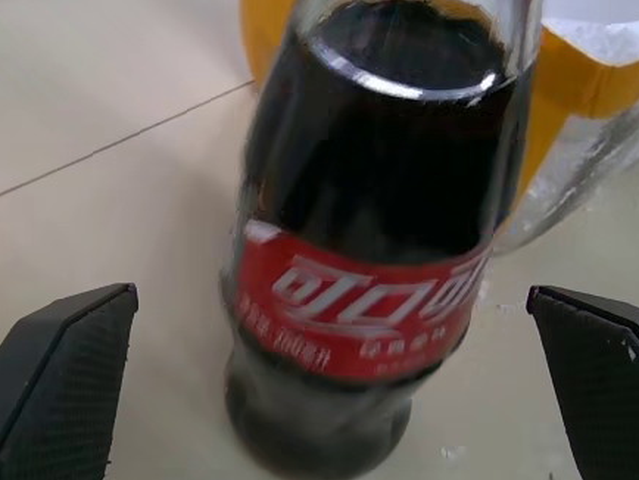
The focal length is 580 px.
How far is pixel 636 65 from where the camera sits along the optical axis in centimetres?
15.3

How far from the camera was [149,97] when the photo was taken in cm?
26.0

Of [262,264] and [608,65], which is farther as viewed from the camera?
[608,65]

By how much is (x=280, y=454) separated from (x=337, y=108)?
112mm

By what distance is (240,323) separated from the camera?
119 mm

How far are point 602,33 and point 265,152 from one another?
4.28 inches

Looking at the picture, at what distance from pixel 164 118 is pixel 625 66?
0.178 m

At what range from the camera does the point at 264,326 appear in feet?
0.373

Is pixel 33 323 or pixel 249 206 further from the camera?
pixel 249 206

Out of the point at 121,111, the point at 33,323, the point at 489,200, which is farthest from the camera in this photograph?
the point at 121,111

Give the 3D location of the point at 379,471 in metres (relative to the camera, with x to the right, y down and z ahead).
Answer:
(0.017, 0.069, 0.169)

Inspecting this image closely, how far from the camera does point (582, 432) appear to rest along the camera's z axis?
0.088 metres

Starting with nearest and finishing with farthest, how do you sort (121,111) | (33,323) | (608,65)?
(33,323), (608,65), (121,111)

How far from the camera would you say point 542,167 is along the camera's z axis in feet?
0.606

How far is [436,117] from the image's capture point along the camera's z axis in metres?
0.086

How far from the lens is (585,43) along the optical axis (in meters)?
0.154

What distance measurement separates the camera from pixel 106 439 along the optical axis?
3.25 inches

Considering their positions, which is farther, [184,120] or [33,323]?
[184,120]

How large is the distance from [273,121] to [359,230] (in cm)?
2.3

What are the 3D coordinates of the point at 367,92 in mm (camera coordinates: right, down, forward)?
(7, -21, 85)

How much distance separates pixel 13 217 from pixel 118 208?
0.039m

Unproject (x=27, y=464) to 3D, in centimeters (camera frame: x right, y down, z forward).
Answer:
(-3.2, 2.4, 5.9)

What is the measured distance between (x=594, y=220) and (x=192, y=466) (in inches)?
7.29
